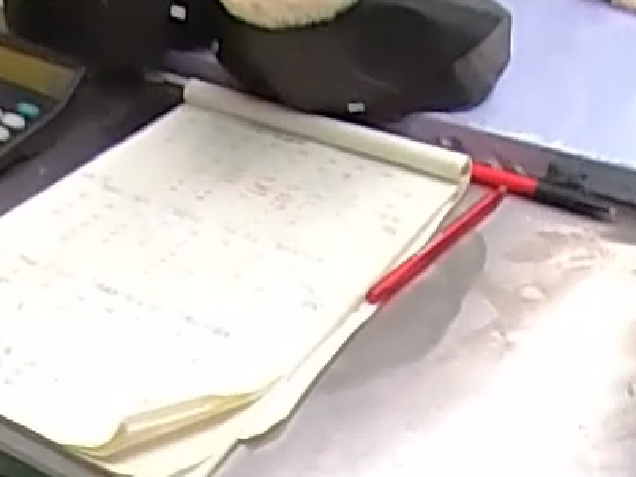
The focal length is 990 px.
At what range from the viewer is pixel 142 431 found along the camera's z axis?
16.47 inches

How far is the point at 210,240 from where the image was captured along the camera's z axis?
0.564 metres

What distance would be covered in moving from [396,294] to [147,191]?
0.175 metres

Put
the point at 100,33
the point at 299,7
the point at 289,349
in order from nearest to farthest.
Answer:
the point at 289,349
the point at 299,7
the point at 100,33

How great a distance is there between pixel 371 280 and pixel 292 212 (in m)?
0.076

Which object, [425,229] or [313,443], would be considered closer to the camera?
[313,443]

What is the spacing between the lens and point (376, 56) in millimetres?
610

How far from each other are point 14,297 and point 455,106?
0.302m

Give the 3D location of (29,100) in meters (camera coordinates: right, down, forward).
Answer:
(-0.191, -0.092, 0.650)

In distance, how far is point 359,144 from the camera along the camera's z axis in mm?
636

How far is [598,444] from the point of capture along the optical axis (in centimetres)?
43.2

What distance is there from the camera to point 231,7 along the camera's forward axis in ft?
1.959

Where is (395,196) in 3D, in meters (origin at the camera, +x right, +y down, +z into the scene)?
(0.046, -0.025, 0.591)

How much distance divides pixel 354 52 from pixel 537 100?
6.79 inches

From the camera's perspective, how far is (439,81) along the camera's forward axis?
644 mm

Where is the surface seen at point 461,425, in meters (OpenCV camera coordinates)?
(0.064, 0.084, 0.447)

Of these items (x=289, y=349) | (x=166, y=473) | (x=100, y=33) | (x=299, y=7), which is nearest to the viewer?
(x=166, y=473)

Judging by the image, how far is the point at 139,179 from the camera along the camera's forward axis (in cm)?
61.7

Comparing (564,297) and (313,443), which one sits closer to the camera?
(313,443)

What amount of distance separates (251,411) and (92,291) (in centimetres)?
13.0

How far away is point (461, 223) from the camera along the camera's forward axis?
22.89 inches

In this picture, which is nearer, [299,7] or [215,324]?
[215,324]

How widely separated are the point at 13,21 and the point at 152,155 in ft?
0.589
